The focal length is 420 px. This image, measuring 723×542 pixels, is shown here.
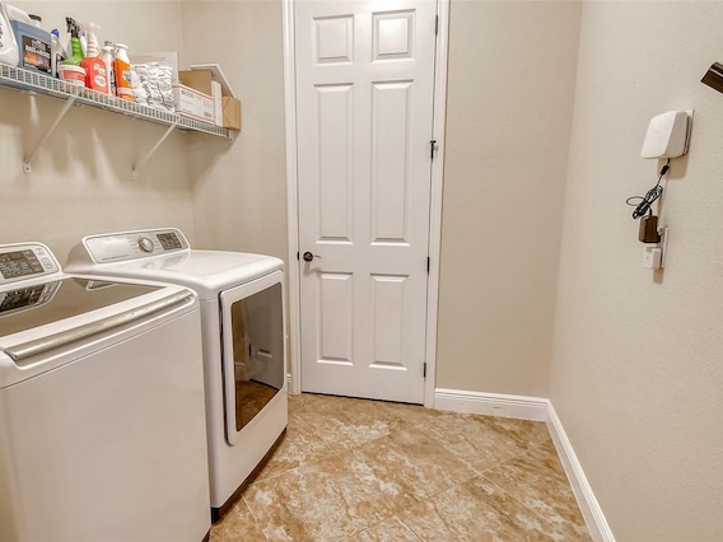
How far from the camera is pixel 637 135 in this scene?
55.2 inches

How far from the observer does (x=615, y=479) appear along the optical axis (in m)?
1.46

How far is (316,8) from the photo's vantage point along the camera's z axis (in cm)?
234

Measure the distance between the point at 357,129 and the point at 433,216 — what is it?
0.66m

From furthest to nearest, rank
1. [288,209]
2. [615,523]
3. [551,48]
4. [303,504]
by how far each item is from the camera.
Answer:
[288,209] → [551,48] → [303,504] → [615,523]

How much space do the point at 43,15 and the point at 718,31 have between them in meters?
2.22

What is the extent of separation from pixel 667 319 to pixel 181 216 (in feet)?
8.05

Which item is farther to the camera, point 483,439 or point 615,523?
point 483,439

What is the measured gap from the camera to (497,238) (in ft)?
7.71

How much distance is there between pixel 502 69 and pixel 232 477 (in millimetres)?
2321

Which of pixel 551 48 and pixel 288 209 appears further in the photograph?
pixel 288 209

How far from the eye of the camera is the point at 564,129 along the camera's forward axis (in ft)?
7.20

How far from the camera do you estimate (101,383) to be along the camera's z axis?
1.06m

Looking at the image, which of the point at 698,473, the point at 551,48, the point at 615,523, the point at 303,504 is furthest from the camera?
the point at 551,48

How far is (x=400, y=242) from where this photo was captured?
2471mm

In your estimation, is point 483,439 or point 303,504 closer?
point 303,504

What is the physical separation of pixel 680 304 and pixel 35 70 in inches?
81.3

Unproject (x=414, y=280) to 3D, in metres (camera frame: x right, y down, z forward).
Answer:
(0.31, 0.06, 2.49)

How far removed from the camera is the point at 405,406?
2593 mm

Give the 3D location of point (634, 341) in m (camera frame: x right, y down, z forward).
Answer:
(0.86, 0.22, 1.35)

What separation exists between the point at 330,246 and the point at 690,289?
5.92 ft

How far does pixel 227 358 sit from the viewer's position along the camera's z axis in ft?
5.25

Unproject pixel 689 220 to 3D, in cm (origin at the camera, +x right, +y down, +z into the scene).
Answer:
(83, -13, 109)
